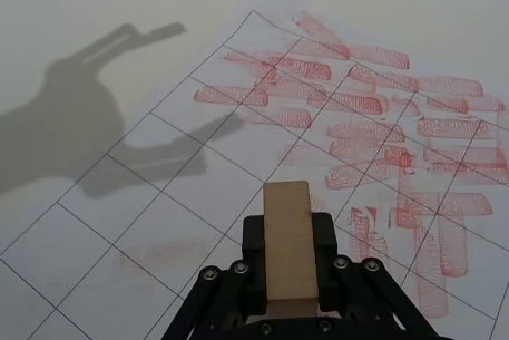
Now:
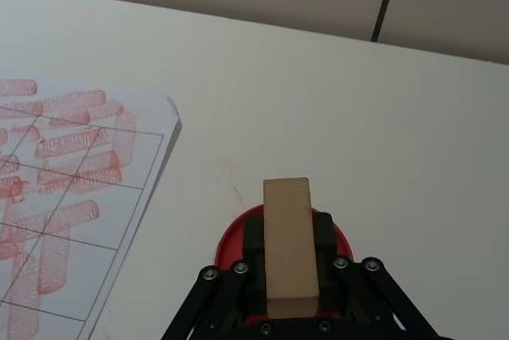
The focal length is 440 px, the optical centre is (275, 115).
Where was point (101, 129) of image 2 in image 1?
[482, 123]
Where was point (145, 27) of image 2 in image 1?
out of view
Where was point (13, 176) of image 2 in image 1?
[401, 147]
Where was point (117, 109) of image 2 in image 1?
[497, 106]
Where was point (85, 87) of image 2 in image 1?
[459, 74]
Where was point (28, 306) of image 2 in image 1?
[434, 283]
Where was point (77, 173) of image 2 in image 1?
[462, 161]
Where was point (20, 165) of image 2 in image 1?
[405, 137]
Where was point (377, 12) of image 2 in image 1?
out of view
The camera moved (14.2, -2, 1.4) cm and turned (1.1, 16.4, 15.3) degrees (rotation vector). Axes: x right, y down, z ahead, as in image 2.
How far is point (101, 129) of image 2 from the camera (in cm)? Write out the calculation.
Same point in image 1: (482, 123)
Lens distortion: small
With the camera's turn undone = (482, 123) rotated by (-1.1, -16.4, -15.3) degrees = (341, 96)
Shift in x = 341 − 101 = 240 px
Pixels from centre = 341 − 275 = 66 px
Depth = (focal length × move right − pixels from centre × move ahead) ÷ shift = (440 × 14.2 − 66 × 1.4) ÷ 240 = (6248 − 92.4) ÷ 240 = 6155.6 ÷ 240 = 25.6 cm
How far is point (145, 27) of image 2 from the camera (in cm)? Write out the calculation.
Same point in image 1: out of view, so can't triangulate
Depth ≈ 31.1 cm
